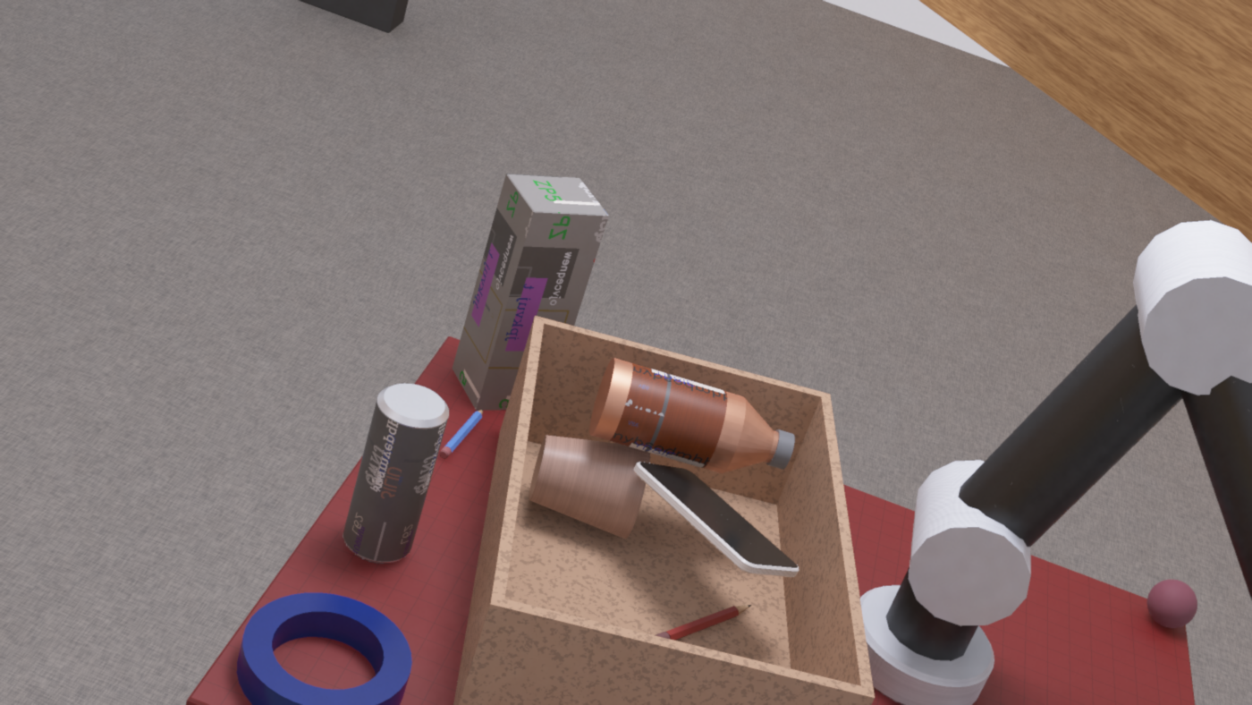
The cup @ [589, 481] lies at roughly 4.4 feet from the camera.
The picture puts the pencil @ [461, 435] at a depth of 4.7 feet.
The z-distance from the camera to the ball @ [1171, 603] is 4.8 feet.
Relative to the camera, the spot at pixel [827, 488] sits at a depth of 4.4 feet.
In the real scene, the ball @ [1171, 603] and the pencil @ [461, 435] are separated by 2.1 feet, point to point.
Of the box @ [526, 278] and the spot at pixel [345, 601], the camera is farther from the box @ [526, 278].
